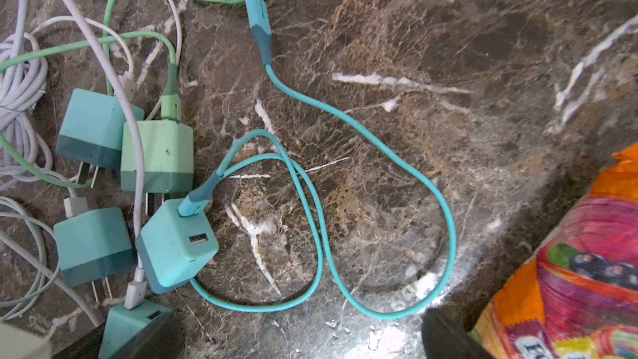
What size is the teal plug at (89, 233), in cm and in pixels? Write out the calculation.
Actual span ≈ 6.5 cm
Edges: (79, 197), (102, 278)
Span in the image = √((102 − 79)² + (278 − 197)²) = 84 px
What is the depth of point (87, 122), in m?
0.166
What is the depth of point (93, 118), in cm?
16.6
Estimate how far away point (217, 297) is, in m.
0.184
